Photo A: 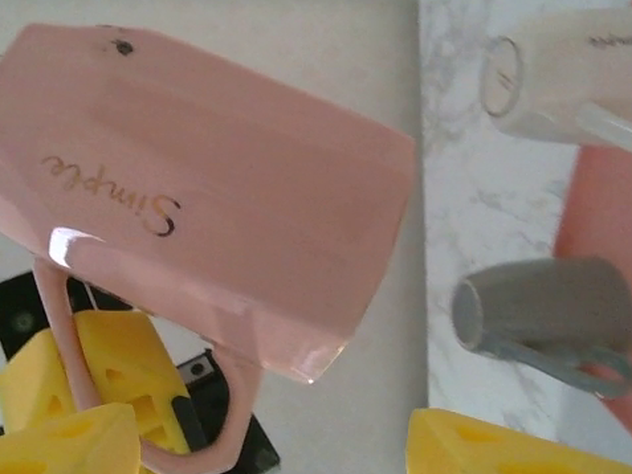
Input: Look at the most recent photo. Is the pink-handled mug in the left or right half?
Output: left
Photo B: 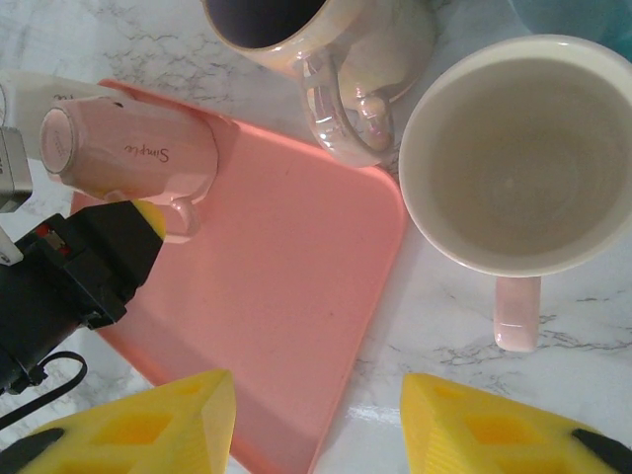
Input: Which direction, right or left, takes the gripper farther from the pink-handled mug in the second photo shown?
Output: right
